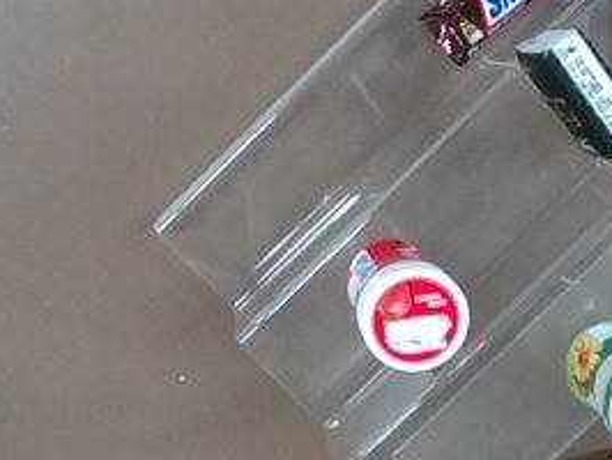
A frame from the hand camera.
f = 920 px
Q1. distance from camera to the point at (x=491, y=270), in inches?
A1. 24.5 inches

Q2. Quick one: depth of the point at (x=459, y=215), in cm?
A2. 61.5 centimeters

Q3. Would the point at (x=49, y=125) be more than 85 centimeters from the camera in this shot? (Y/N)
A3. N

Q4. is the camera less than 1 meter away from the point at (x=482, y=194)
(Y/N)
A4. Y

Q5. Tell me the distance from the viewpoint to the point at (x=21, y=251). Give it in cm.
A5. 61.2 centimeters

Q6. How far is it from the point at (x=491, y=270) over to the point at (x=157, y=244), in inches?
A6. 8.9 inches

